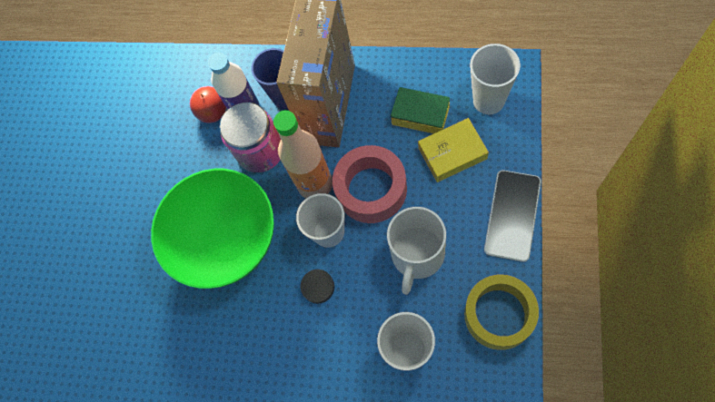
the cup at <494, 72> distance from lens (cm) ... 104.9
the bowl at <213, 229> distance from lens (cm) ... 105.8
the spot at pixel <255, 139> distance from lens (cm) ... 99.3
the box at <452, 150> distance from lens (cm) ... 103.1
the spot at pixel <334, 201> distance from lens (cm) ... 97.3
